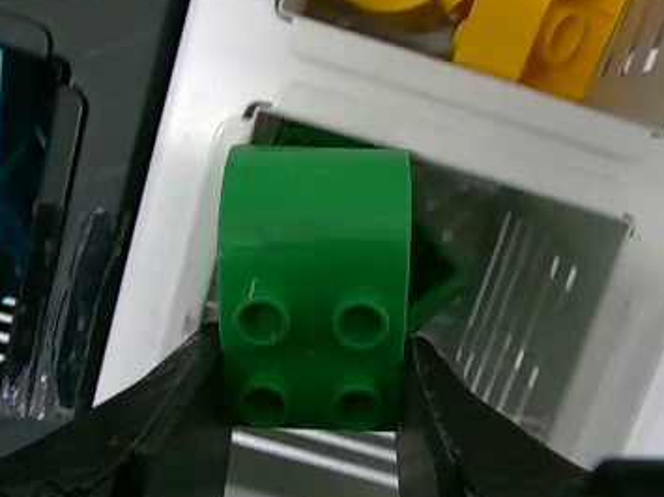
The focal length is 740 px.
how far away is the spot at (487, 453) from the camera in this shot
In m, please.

0.082 m.

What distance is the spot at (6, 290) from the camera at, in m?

0.189 m.

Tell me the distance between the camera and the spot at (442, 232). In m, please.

0.243 m.

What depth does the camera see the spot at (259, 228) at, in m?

0.123 m.

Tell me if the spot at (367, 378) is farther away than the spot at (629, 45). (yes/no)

No.

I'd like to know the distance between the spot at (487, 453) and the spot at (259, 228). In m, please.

0.057 m.

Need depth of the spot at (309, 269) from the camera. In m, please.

0.123 m.

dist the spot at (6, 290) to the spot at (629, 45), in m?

0.162 m.

